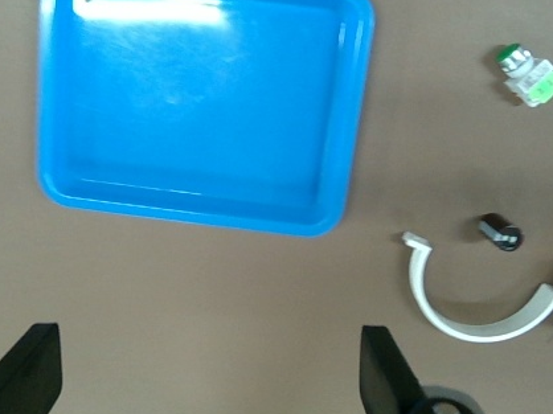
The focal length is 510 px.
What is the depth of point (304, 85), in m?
0.55
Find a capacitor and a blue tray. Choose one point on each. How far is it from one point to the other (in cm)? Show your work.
Capacitor: at (495, 228), depth ~ 53.9 cm
Blue tray: at (201, 90), depth ~ 55.2 cm
Gap in the image plane ~ 34.4 cm
Depth gap = 55.2 - 53.9 = 1.3 cm
Total distance = sqrt(gap in the image plane**2 + depth gap**2) = sqrt(34.4**2 + 1.3**2) = 34.4 cm
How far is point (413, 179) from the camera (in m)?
0.56
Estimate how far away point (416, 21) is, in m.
0.53
